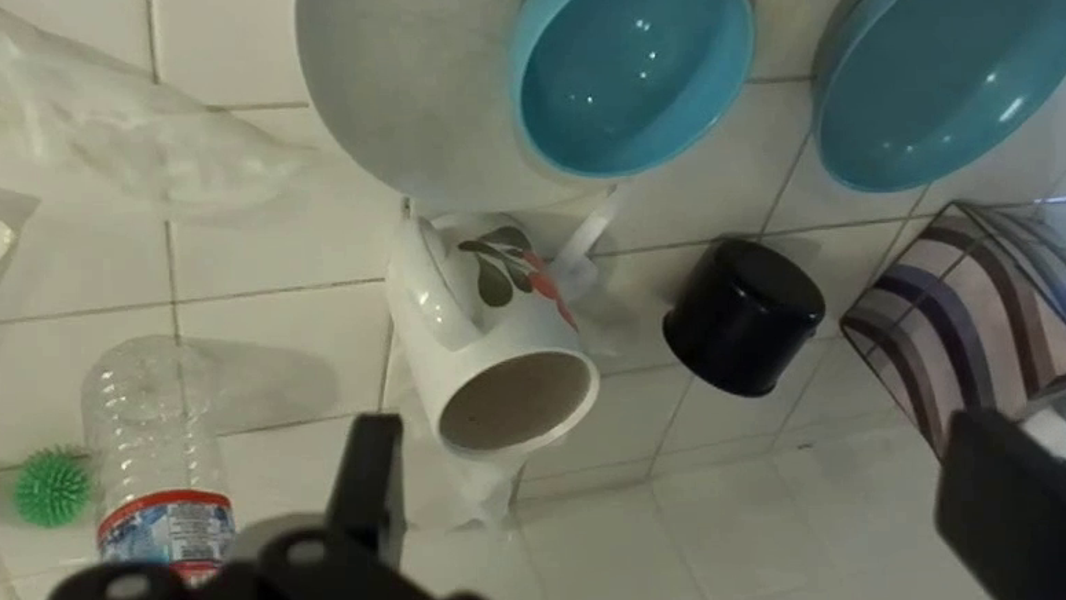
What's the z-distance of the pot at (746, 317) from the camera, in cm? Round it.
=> approx. 54 centimeters
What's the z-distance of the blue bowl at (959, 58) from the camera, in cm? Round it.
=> approx. 51 centimeters
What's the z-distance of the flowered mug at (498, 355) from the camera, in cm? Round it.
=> approx. 44 centimeters
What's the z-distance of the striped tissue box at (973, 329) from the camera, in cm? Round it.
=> approx. 61 centimeters
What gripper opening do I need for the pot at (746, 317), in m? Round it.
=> approx. 0.08 meters
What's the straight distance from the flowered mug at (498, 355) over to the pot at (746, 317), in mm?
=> approx. 174 millimeters
